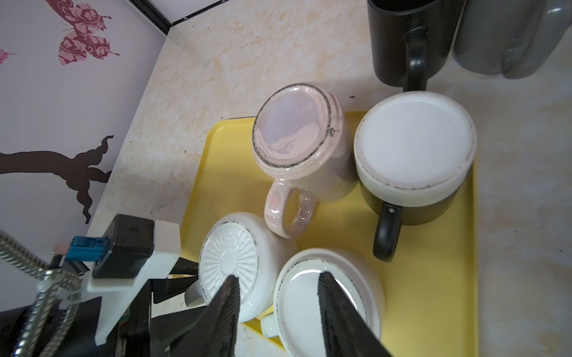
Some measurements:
gripper axis vs the white mug located at x=243, y=250: inside 3 cm? Answer: Nope.
gripper-frame offset to the black mug located at x=412, y=26? I need it in centimeters. Roughly is fine. Answer: Right by 12 cm; up by 11 cm; forward by 15 cm.
What is the fingertip distance to the cream mug located at x=302, y=153? I need it in centimeters. Roughly is fine. Answer: 9 cm.
How far should I advance the hand so its fingertips are level with the white mug located at x=243, y=250? I need it in centimeters. Roughly is fine. Answer: 7 cm.
